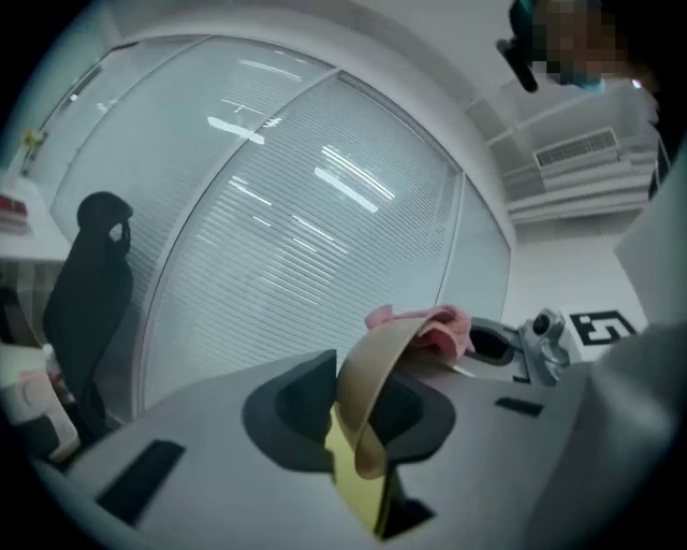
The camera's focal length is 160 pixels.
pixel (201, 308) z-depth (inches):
15.9
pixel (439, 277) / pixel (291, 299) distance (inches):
28.0
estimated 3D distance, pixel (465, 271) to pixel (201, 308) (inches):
48.9
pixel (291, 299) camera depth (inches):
20.1
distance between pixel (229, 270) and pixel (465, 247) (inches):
45.5
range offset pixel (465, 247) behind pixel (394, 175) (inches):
6.2
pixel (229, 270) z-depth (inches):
17.3
